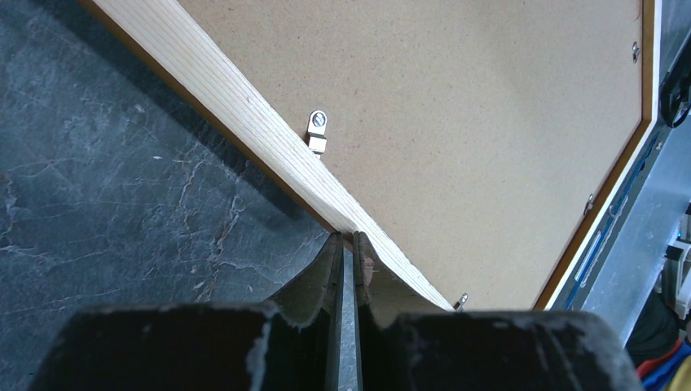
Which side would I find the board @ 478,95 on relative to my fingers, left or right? right
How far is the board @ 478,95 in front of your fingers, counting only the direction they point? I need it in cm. 8.3
